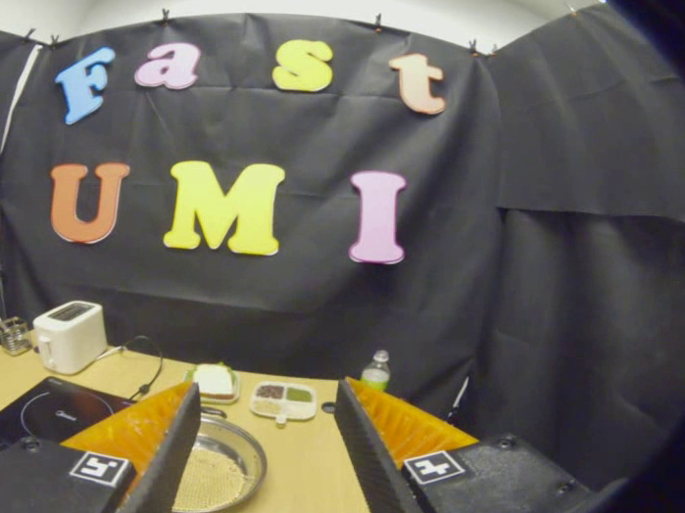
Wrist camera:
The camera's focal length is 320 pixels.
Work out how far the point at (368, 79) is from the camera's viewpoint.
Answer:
It's 36.7 inches away.
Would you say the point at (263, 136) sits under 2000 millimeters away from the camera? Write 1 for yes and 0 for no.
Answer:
1
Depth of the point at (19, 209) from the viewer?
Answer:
Approximately 26.7 inches.
